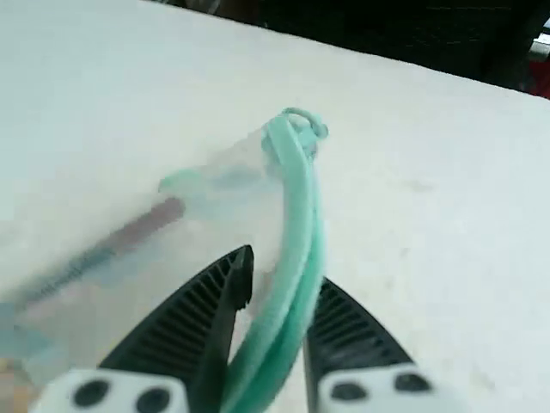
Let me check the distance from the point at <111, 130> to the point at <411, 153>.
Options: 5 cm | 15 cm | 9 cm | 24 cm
24 cm
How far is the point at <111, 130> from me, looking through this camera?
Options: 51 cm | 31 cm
31 cm
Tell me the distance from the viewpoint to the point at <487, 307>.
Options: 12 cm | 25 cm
25 cm
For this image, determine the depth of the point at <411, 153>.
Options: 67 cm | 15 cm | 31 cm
31 cm
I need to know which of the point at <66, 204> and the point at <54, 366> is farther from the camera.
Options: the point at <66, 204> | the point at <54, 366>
the point at <66, 204>
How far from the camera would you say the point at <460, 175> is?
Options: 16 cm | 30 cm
30 cm
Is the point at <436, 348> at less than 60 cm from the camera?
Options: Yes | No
Yes
